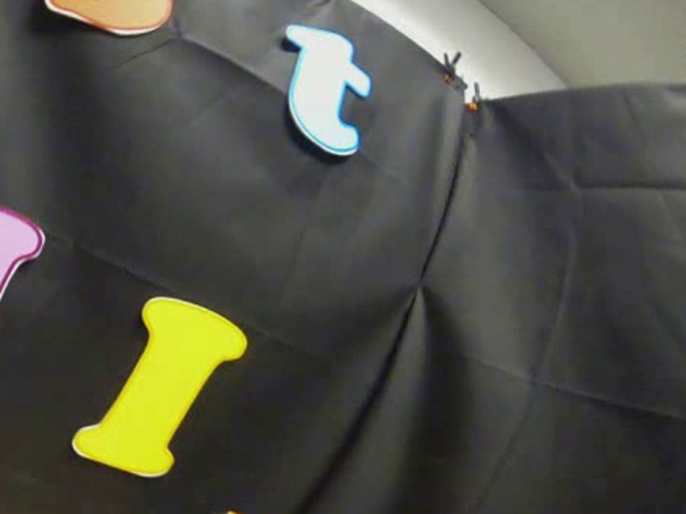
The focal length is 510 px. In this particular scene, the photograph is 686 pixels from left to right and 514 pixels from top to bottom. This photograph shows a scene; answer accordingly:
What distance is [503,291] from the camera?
0.898 metres

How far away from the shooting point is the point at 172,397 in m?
0.666

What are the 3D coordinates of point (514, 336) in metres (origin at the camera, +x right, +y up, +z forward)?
(0.318, -0.138, 0.846)

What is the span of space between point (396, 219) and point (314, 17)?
1.479ft

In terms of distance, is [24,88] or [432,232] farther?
[432,232]

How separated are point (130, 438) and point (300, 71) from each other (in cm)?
73.4

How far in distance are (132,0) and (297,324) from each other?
2.106 ft

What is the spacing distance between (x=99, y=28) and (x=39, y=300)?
47.6 cm

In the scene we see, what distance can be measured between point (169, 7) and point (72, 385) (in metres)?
0.696

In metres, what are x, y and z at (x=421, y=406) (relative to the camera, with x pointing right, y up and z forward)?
(0.156, -0.279, 0.850)

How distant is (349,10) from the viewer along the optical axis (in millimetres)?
953

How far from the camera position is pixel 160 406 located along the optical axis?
655mm

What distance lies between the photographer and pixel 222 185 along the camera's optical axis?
0.721 meters

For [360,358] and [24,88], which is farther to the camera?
[360,358]

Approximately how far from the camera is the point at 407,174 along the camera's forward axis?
0.969 metres

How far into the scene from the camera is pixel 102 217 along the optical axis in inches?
24.32

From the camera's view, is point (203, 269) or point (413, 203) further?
point (413, 203)

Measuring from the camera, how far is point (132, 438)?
0.631m

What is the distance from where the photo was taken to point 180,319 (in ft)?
2.196

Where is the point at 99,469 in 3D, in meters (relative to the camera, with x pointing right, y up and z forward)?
(-0.338, -0.368, 0.624)

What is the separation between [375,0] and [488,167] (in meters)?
0.477
